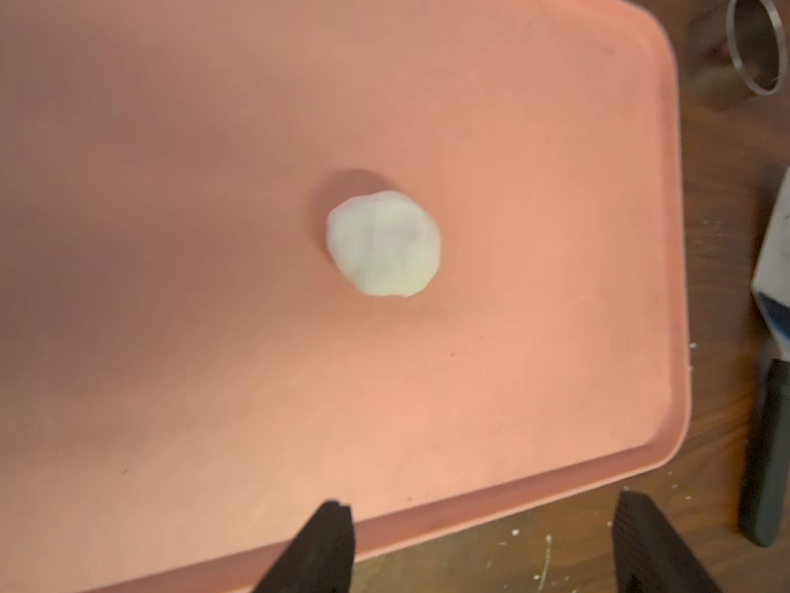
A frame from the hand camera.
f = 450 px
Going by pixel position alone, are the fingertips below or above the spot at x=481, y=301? In the shot, the fingertips are below the spot at x=481, y=301.
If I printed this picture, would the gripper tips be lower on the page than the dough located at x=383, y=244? Yes.
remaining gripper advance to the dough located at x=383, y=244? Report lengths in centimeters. The dough located at x=383, y=244: 10.3 cm.
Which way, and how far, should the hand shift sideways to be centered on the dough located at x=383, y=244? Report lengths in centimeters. 3.2 cm to the left or so.
